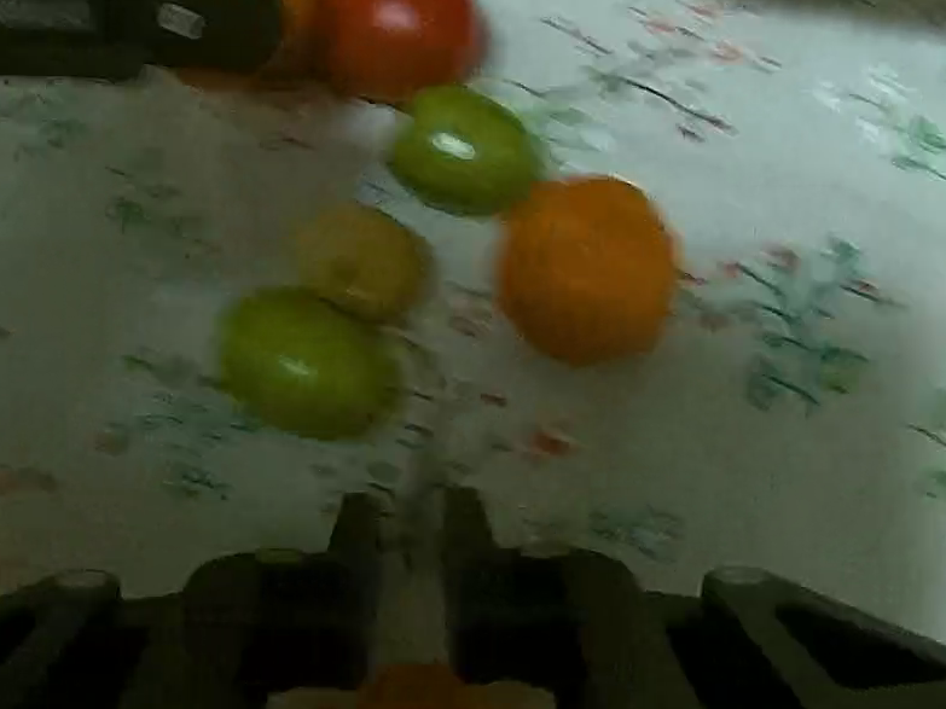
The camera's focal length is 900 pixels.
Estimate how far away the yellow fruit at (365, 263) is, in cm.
19.0
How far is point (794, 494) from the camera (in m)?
0.160
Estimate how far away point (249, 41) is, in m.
0.159
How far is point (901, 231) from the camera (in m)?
0.187
